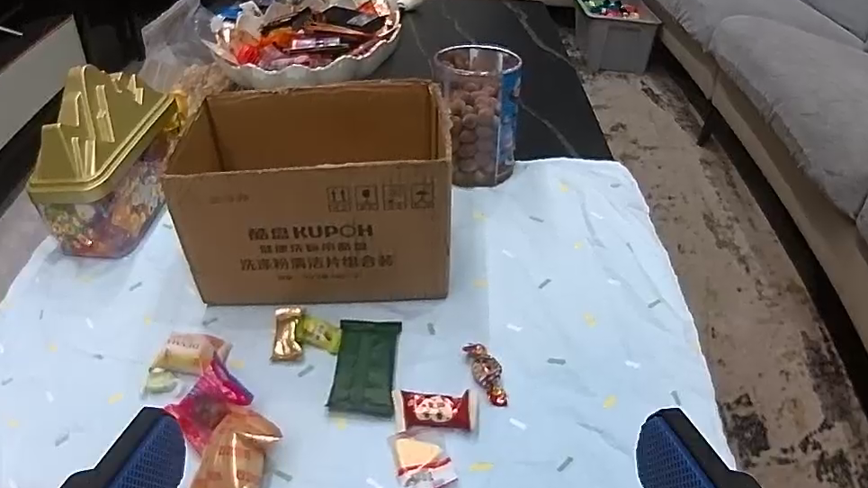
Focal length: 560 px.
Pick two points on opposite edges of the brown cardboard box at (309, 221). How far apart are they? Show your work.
Physical span ≈ 20.6 cm
Edges: (303, 89), (314, 302)
Span in the image = sqrt((314 - 303)^2 + (302 - 89)^2) = 213 px
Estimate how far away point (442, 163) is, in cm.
40.6
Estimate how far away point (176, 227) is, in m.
0.44
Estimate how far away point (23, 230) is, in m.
1.28
